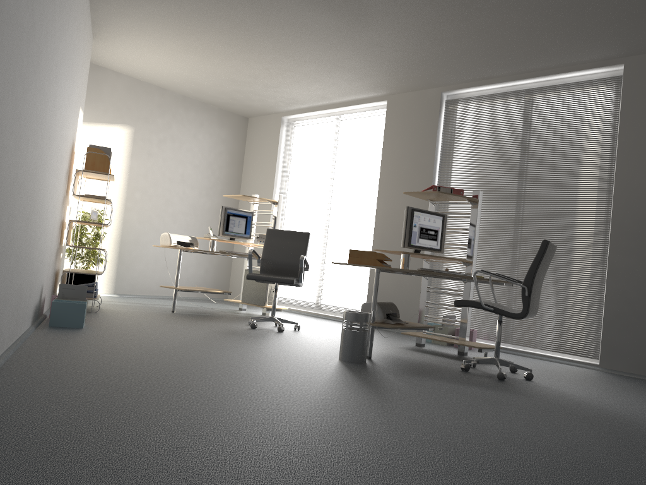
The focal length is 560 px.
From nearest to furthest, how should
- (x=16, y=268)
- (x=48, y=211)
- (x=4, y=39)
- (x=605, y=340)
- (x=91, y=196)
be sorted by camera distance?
(x=4, y=39) → (x=16, y=268) → (x=48, y=211) → (x=605, y=340) → (x=91, y=196)

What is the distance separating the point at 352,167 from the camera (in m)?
7.79

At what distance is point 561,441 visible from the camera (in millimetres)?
2555

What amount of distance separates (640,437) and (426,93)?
4.95 m

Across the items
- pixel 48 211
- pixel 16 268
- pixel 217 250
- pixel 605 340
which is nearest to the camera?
pixel 16 268

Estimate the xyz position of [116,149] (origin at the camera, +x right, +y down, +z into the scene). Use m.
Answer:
(-2.78, -1.24, 7.52)

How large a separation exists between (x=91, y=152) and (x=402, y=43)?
129 inches

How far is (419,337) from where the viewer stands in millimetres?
5266

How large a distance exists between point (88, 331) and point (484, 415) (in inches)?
118

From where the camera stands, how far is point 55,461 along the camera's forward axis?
1686mm

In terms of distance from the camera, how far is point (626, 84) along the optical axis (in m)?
5.33

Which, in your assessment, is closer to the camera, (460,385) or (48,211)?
(460,385)

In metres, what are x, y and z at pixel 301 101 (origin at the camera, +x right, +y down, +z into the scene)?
(-0.31, -2.00, 7.93)

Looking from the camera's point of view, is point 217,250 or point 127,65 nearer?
point 127,65

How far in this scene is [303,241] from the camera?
6.06 meters

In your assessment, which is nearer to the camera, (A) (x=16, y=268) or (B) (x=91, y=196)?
(A) (x=16, y=268)

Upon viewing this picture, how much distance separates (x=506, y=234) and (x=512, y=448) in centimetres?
400

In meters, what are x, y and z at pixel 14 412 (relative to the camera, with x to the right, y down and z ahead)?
(-1.17, 0.64, 2.12)

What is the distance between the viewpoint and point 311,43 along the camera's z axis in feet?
19.2

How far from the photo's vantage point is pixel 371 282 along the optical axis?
7123mm

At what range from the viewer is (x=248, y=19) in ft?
17.8

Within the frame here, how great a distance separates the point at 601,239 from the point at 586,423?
2923mm

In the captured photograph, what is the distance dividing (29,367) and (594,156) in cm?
517
